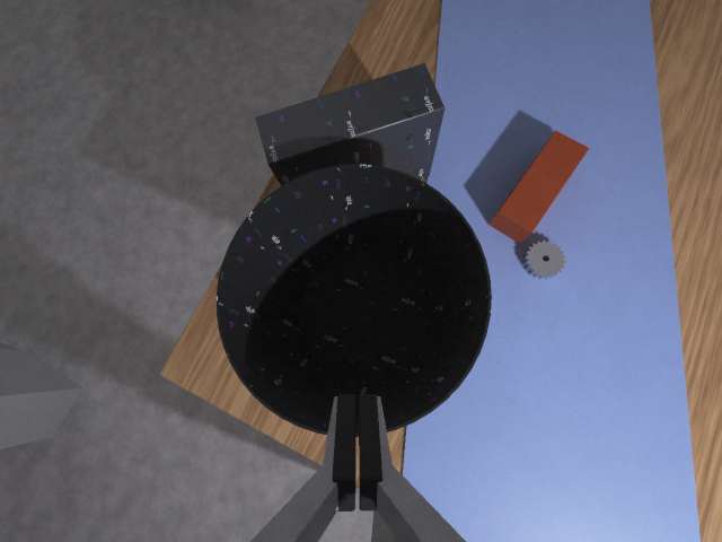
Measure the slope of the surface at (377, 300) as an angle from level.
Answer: approx. 0°
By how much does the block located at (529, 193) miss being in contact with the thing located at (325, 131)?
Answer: approx. 87 mm
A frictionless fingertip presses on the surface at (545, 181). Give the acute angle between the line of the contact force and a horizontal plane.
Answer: approx. 90°
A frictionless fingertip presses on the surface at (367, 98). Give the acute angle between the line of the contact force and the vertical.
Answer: approx. 0°
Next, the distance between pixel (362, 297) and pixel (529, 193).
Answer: approx. 203 mm
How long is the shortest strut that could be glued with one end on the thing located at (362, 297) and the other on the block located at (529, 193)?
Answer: approx. 85 mm
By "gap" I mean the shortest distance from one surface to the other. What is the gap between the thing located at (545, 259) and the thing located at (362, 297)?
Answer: approx. 98 mm
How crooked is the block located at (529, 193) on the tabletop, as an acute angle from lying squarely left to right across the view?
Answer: approx. 53°
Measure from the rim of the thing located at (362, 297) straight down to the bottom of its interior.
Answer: approx. 138 mm
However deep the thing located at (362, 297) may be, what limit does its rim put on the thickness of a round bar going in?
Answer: approx. 184 mm
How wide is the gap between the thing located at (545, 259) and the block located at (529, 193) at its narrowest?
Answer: approx. 9 mm
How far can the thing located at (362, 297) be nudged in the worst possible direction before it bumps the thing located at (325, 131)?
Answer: approx. 35 mm
